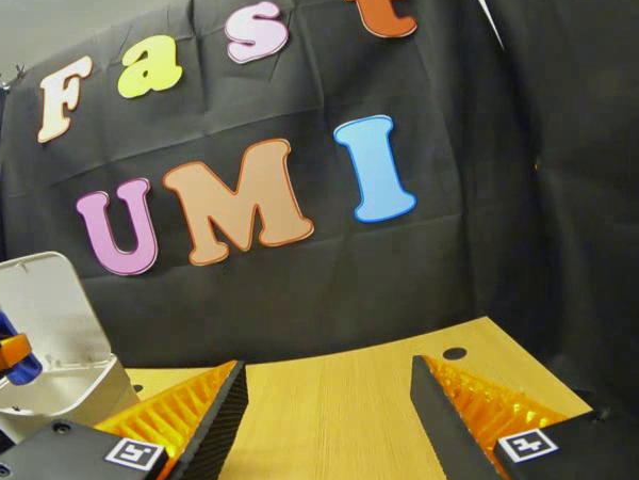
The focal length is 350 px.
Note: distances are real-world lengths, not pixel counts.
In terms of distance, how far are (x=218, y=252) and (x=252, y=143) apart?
1.073 ft

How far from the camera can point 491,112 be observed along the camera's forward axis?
809 mm

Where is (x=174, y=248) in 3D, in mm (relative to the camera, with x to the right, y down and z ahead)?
(-385, 23, 876)

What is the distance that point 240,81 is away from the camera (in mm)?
854

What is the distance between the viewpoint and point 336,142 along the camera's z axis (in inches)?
33.17

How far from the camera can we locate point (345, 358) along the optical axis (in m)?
0.776

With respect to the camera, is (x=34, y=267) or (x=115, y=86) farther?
(x=115, y=86)

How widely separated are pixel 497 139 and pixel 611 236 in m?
0.414

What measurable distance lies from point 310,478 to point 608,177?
87.2 cm

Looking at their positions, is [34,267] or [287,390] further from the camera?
[287,390]

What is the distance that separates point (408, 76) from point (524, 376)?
0.843m

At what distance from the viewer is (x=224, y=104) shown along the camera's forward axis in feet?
2.816

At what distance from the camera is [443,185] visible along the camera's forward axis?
2.718 feet

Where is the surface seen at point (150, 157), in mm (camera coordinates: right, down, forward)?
(-469, -263, 873)

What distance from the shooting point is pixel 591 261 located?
2.246ft

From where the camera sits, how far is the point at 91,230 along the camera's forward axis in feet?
2.924

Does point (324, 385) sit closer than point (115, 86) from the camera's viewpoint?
Yes

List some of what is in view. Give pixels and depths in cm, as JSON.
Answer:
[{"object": "wooden table", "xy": [334, 475], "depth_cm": 38.3}]
